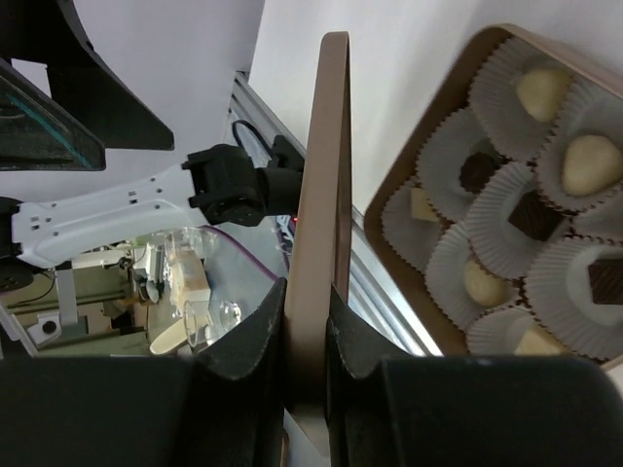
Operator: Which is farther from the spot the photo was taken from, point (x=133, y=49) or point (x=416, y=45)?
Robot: Point (x=133, y=49).
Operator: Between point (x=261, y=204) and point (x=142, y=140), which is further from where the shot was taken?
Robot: That's point (x=261, y=204).
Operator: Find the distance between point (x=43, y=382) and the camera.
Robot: It's about 0.033 meters away.
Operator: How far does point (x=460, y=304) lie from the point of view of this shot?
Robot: 0.300 meters or so.
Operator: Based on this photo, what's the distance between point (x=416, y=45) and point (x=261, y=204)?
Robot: Somewhere around 0.229 meters.
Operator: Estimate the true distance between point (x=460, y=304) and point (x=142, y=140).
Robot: About 0.264 meters, straight-line.
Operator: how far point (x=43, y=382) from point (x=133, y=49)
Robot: Just about 0.680 meters.
